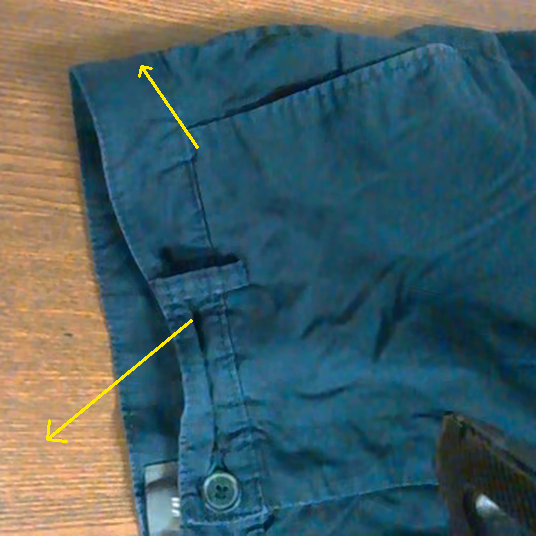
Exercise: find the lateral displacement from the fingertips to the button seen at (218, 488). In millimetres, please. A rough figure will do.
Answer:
right 6
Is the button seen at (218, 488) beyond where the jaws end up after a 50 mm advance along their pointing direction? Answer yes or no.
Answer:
yes
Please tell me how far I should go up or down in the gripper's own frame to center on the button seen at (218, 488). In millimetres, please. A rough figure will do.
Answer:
down 113
